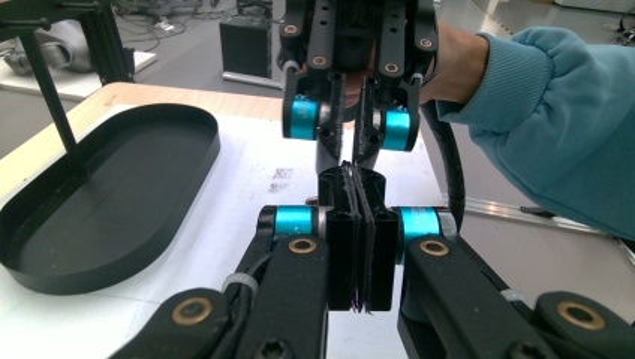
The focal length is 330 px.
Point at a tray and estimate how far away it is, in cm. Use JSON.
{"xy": [92, 220], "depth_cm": 34.2}
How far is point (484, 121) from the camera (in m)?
0.26
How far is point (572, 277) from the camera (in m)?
1.23
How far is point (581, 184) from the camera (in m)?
0.26
